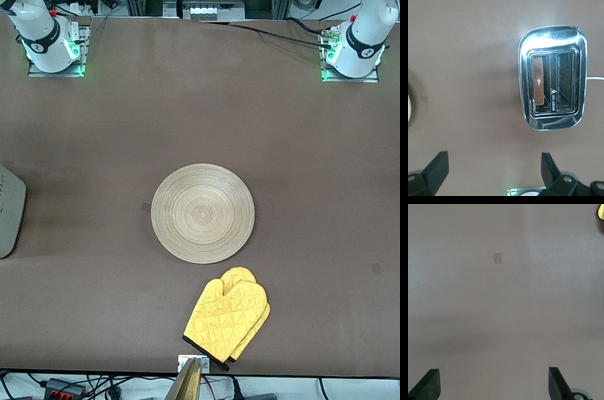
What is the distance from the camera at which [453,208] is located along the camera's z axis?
56.3 cm

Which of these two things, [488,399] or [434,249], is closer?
[434,249]

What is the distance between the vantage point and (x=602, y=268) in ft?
1.89

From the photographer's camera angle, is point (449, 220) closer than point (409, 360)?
Yes

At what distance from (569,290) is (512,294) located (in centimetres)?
18.1

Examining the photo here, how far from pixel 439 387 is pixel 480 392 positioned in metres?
0.53

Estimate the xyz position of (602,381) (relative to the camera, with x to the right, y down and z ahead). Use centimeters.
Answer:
(32.5, 26.9, 61.4)

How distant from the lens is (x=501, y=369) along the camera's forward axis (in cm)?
61.4

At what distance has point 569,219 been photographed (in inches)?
22.13

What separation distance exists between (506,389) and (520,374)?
0.07 metres

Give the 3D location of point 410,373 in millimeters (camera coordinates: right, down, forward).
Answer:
(-323, 243, 619)

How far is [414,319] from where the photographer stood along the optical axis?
0.60 m

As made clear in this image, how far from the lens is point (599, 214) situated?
21.59 inches

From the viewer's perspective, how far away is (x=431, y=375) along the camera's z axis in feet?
0.45

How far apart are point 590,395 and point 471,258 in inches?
23.65

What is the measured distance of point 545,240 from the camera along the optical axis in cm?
56.9

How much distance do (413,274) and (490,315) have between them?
281 millimetres

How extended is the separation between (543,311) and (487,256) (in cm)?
24.8

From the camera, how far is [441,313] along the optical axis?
596 mm

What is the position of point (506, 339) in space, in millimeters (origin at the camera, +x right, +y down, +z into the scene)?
(0, 121, 603)
